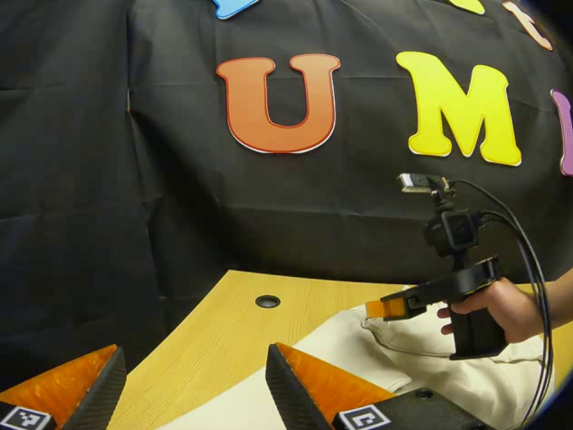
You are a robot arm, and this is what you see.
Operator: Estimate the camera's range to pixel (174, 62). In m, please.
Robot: 0.683 m
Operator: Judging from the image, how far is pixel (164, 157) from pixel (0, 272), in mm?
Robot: 568 mm
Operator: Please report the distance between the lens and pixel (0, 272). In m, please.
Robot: 0.409 m
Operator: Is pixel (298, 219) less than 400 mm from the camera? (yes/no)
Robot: no
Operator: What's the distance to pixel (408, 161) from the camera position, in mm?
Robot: 667 mm
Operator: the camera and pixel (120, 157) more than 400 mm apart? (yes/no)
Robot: yes
